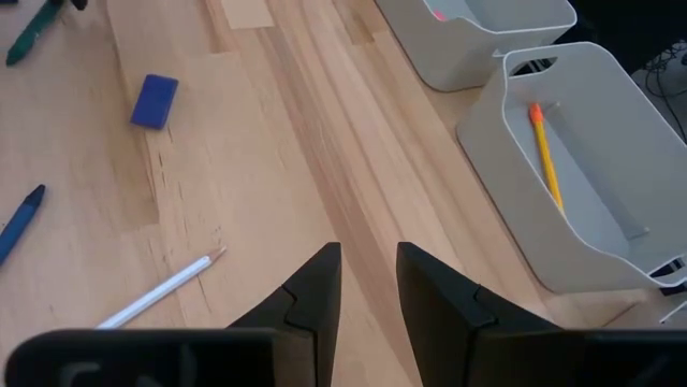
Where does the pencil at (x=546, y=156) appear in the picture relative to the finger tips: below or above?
Above.

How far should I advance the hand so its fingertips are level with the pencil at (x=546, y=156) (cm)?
23.3 cm forward.

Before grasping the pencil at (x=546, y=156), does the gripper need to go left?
no

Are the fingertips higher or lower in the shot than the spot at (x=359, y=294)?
Higher.

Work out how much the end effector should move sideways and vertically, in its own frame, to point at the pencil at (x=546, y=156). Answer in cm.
19.0 cm right / 2.6 cm down.

